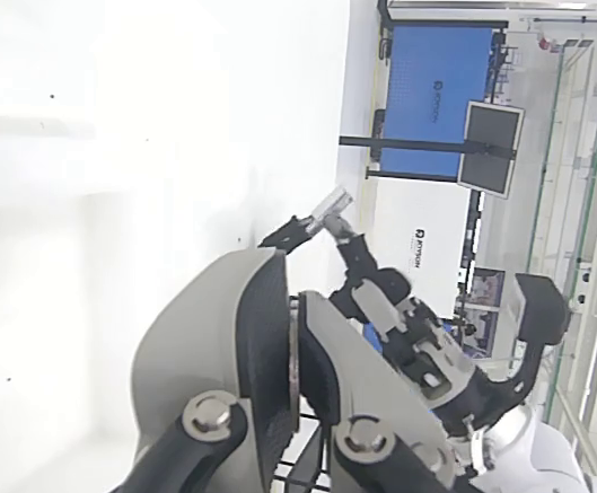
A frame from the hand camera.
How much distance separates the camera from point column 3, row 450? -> Somewhere near 8.5 in.
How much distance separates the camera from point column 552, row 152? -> Somewhere near 207.8 in.
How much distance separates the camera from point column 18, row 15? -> Somewhere near 8.1 in.
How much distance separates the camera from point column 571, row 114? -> Somewhere near 204.0 in.
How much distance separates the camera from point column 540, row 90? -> Somewhere near 197.6 in.
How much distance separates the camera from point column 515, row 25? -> Somewhere near 160.2 in.
